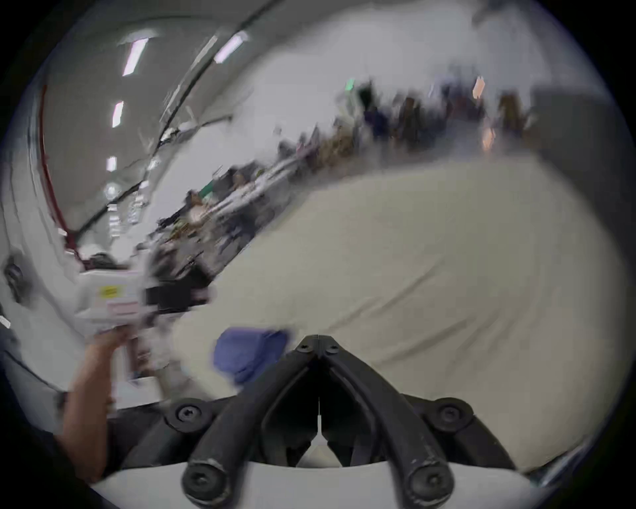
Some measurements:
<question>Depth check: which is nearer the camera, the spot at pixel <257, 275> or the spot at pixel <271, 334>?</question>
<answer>The nearer one is the spot at pixel <271, 334>.</answer>
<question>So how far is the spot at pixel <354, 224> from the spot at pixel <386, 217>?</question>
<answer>~0.172 m</answer>
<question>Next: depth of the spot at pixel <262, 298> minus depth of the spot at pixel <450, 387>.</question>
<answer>The spot at pixel <262, 298> is farther by 0.459 m.</answer>
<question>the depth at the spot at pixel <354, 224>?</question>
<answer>Looks like 0.979 m.</answer>
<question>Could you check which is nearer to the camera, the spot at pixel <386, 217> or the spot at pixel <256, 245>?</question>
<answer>Pretty sure it's the spot at pixel <386, 217>.</answer>
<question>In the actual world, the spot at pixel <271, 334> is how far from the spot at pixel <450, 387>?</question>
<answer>~0.489 m</answer>
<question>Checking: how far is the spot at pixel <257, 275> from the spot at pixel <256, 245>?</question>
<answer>Roughly 0.414 m.</answer>
